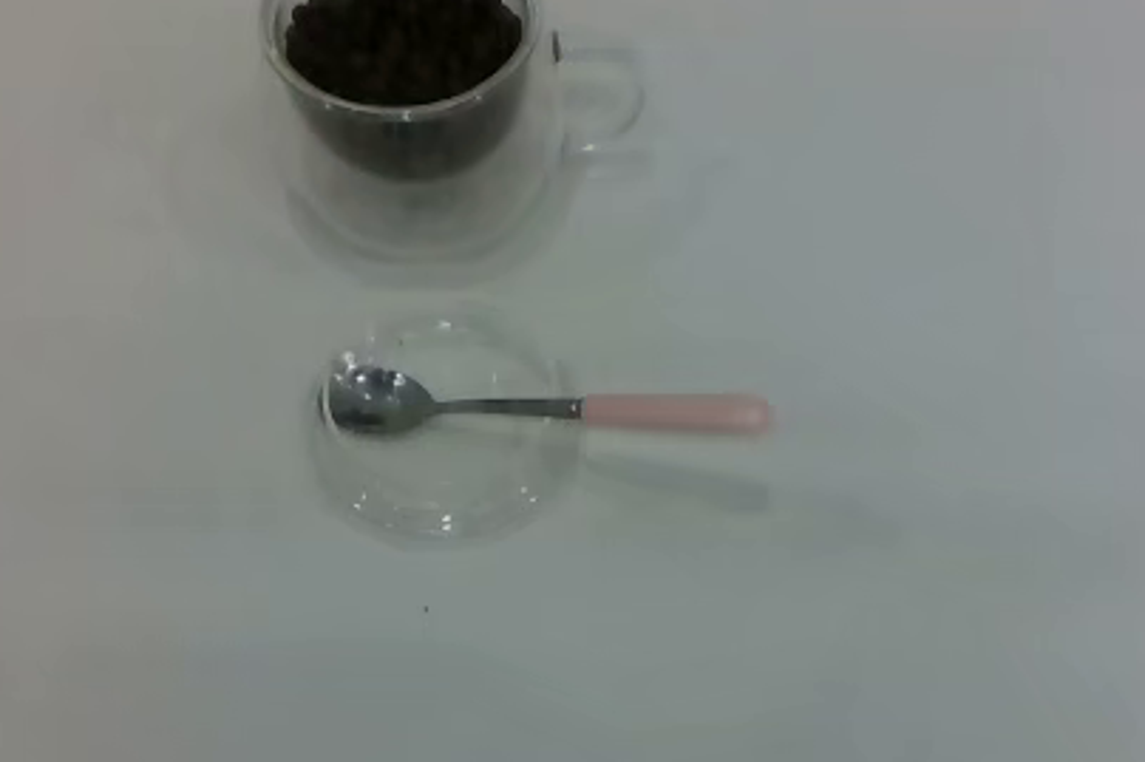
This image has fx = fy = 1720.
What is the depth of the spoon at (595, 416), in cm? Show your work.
Real span ≈ 14.2 cm
Edge pixels: (323, 396), (767, 430)
Span in pixels = sqrt((767 - 323)^2 + (430 - 396)^2) = 445 px
Depth = focal length * real span / span in pixels = 1720 * 14.2 / 445 = 54.9 cm
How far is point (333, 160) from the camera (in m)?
0.57
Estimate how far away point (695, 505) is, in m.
0.54
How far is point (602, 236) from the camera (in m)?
0.59
